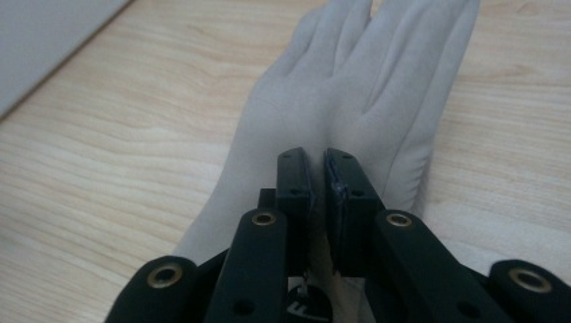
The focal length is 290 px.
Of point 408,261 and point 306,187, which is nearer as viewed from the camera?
point 408,261

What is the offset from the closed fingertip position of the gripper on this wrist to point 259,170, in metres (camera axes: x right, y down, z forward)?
(-0.019, -0.003, 0.001)

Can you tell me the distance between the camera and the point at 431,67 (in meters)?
0.110

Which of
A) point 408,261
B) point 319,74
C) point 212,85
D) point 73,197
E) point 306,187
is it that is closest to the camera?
point 408,261

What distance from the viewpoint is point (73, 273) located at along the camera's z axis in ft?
0.424

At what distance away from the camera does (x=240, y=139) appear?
12.2 centimetres

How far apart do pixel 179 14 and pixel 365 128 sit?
0.205 m

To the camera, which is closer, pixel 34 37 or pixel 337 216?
pixel 337 216

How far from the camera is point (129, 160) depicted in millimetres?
160

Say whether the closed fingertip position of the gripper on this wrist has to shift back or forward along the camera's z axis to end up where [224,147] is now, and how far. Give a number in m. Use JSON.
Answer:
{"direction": "forward", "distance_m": 0.045}

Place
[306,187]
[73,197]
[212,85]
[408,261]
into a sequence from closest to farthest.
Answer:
[408,261] → [306,187] → [73,197] → [212,85]

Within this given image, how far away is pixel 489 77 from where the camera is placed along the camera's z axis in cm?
16.2

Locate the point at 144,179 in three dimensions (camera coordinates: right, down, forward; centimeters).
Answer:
(-7.3, 1.0, 15.2)

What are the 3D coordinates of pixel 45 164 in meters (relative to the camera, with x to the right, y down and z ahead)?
(-0.137, 0.002, 0.166)

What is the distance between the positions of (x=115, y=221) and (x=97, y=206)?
0.049 ft

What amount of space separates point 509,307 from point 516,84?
0.497ft

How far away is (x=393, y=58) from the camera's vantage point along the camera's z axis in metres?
0.112

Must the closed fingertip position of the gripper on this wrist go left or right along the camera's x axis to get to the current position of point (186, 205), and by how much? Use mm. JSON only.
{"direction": "left", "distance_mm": 56}

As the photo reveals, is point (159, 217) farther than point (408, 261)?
Yes

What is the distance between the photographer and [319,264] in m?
0.088

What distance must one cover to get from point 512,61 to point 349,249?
0.541ft

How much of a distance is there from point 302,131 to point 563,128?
131 millimetres

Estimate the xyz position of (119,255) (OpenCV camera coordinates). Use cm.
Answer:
(-7.5, 4.3, 13.2)

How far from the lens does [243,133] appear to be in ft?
0.396

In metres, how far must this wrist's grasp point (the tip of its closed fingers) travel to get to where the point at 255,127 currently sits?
0.029

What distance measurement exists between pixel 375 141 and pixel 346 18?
0.080 m

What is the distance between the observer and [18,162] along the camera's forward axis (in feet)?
0.555
